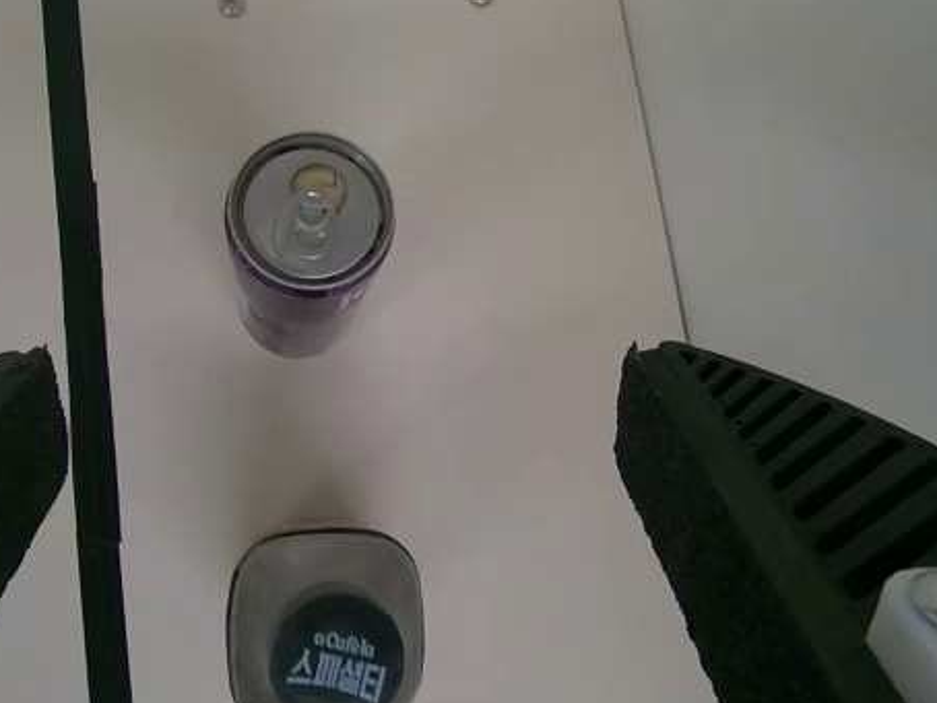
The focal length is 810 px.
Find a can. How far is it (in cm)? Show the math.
Position in the image: (308, 209)
Edge pixels: (228, 245), (389, 245)
Span in pixels = 389 - 228 = 161 px
Real span ~ 5.3 cm
Depth = focal length * real span / span in pixels = 810 * 5.3 / 161 = 26.7 cm
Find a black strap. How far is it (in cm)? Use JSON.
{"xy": [71, 137], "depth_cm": 41.1}
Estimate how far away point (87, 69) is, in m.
0.419
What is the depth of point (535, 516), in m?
0.411
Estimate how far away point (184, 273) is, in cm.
40.7
